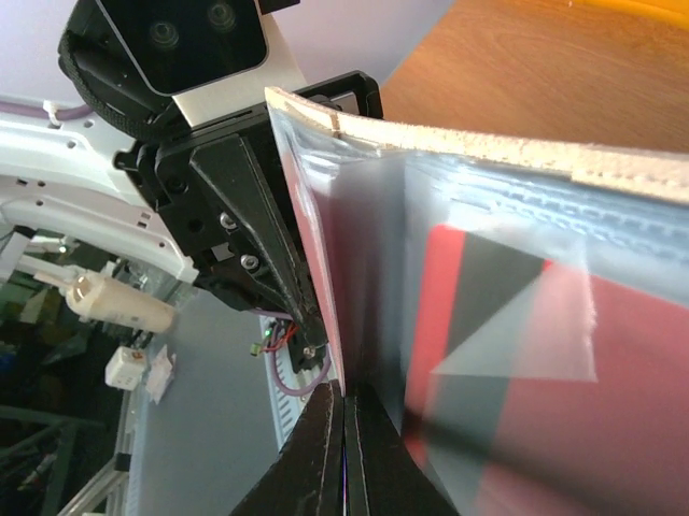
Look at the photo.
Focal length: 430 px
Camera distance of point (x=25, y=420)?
3.162 metres
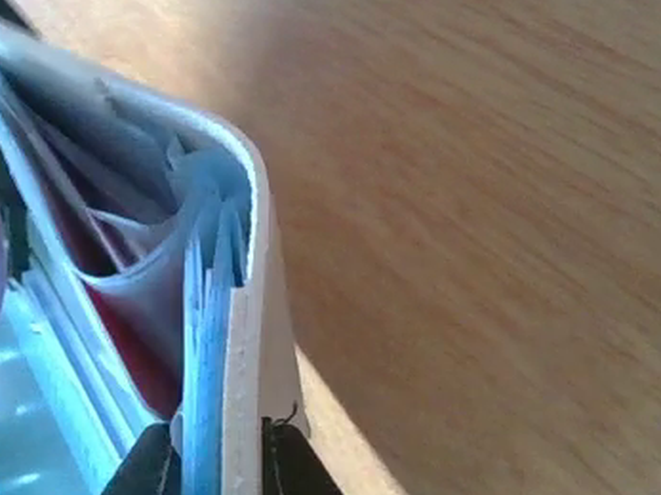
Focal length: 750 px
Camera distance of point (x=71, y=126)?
0.117 metres
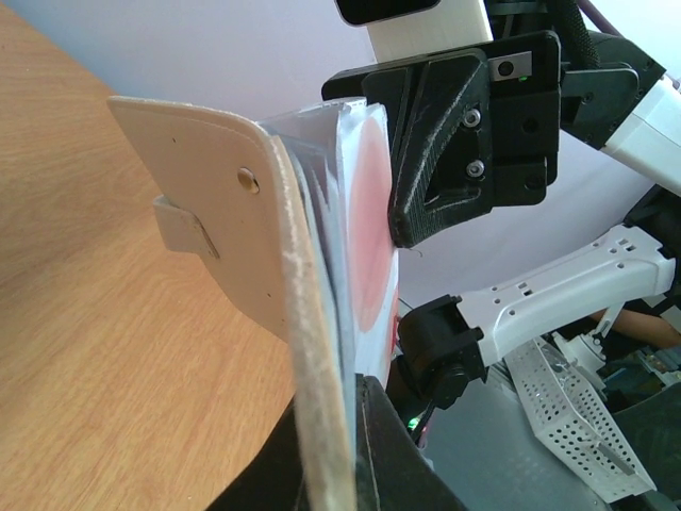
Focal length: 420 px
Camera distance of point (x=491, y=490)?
0.515 metres
